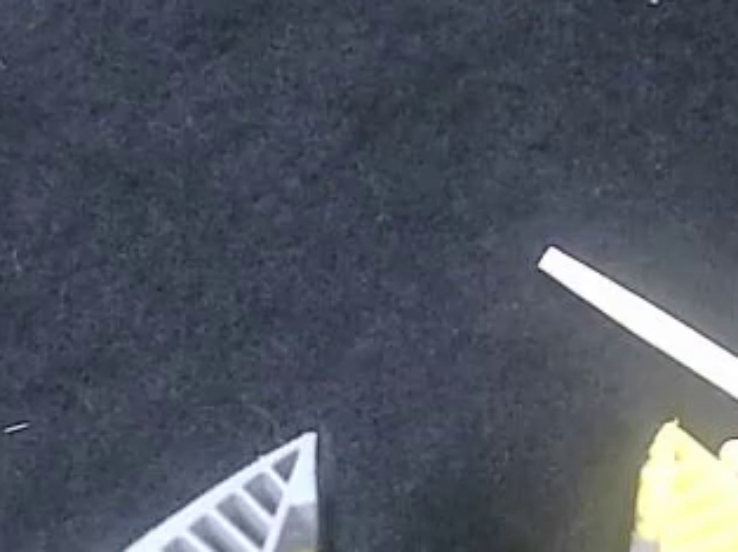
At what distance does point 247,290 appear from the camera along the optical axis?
177mm

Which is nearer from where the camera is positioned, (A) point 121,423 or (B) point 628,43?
(A) point 121,423

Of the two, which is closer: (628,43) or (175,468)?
(175,468)

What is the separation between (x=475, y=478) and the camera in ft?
0.556

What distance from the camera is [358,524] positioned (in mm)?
166

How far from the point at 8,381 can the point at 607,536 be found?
0.317 ft

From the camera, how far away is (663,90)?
197mm

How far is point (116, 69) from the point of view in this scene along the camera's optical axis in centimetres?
18.7

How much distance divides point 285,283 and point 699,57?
90 millimetres

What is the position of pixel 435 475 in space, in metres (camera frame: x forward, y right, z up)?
(0.169, 0.011, -0.032)

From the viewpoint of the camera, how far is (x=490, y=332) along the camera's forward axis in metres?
0.178

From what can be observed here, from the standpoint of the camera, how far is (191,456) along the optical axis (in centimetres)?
16.6

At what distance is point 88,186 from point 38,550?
0.059 meters

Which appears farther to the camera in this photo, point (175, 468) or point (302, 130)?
point (302, 130)

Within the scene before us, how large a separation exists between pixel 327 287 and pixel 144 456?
0.040m

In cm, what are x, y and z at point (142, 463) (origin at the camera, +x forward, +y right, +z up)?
(16.5, -3.5, -2.9)

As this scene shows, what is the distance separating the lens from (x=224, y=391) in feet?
0.559

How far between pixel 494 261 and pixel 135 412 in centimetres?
6.4

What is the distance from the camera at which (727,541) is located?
0.107m

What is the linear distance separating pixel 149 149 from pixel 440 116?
0.166ft

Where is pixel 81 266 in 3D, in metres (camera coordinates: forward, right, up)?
(0.175, -0.046, 0.001)
